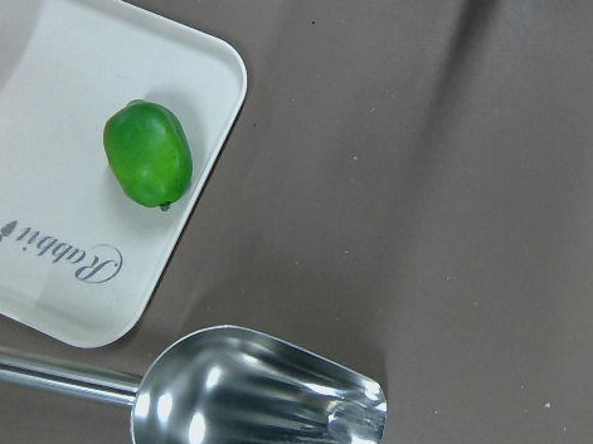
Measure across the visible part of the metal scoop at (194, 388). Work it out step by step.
Actual size ≈ 21.5 cm
Edges: (35, 388), (380, 388)
Apparent size = 380 − 35 = 345 px
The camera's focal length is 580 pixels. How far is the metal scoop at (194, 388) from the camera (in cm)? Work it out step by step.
Distance = focal length × actual size ÷ apparent size = 580 × 21.5 ÷ 345 = 36.1 cm
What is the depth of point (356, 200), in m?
0.400
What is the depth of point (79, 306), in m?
0.381
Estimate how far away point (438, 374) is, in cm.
37.6
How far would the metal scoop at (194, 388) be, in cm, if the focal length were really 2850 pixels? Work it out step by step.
Distance = focal length × actual size ÷ apparent size = 2850 × 21.5 ÷ 345 = 177.6 cm
